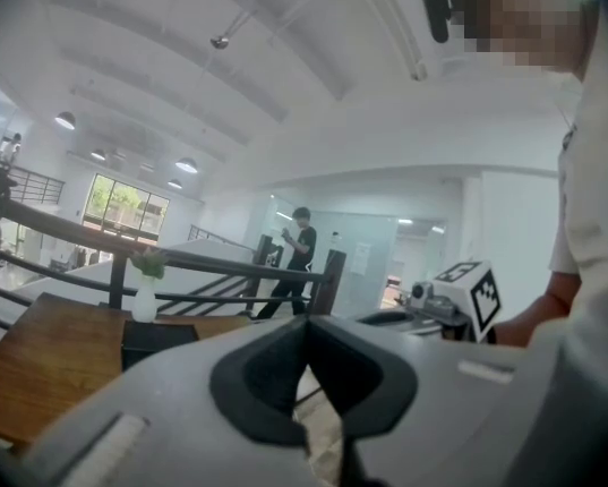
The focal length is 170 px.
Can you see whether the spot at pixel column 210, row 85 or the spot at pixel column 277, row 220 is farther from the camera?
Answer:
The spot at pixel column 277, row 220.
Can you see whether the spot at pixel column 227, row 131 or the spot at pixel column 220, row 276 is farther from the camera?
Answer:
The spot at pixel column 227, row 131.
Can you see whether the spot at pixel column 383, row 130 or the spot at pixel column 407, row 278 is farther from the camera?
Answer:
The spot at pixel column 407, row 278.
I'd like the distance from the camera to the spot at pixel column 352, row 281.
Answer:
3.57 m.
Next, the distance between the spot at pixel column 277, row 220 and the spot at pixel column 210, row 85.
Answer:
3.41 m.
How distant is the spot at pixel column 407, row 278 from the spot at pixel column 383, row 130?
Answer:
2.91 m.
